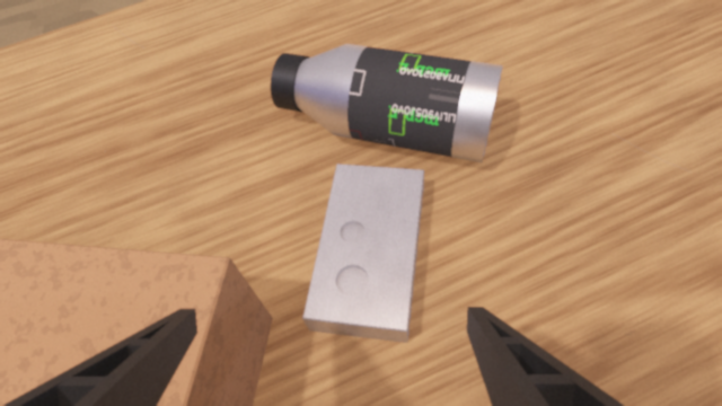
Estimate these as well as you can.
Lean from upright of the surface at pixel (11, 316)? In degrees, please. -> 90
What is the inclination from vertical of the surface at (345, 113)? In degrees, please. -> 21
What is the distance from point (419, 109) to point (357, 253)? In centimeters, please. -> 7.3
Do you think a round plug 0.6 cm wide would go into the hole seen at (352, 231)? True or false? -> True
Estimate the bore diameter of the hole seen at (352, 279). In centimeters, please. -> 1.4
